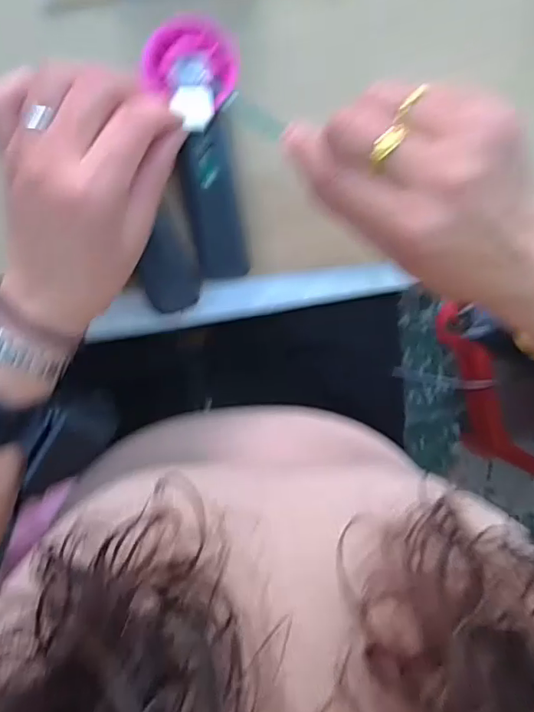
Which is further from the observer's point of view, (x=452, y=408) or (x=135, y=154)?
(x=452, y=408)

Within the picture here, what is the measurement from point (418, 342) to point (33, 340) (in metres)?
1.034

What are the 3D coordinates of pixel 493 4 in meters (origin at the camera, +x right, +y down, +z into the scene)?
(0.161, -0.250, 0.353)

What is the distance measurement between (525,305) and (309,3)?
0.250 m

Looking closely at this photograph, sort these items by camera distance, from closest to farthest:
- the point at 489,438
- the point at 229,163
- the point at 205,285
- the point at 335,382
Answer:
the point at 229,163 < the point at 205,285 < the point at 335,382 < the point at 489,438

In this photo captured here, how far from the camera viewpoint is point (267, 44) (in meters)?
0.343

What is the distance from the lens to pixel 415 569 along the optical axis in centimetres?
20.0

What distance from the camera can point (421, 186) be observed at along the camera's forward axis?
0.214 metres

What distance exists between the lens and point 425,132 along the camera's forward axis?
0.213m

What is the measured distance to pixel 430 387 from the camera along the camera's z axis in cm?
122.5

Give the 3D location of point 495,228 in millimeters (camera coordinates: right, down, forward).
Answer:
(100, -57, 232)

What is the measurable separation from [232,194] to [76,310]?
0.127 meters

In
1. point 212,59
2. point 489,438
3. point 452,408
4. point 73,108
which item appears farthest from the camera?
point 452,408

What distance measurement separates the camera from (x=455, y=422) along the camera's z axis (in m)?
1.243

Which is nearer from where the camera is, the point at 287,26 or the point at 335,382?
the point at 287,26

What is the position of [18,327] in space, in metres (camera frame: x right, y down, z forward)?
(-0.134, -0.016, 0.273)

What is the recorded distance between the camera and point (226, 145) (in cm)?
31.8

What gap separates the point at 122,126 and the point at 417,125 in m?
0.136

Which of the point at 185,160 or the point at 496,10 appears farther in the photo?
the point at 496,10

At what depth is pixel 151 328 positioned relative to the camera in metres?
0.367

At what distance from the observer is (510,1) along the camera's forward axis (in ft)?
1.169

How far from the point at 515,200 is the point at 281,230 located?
178 mm

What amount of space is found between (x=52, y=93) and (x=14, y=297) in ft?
0.357
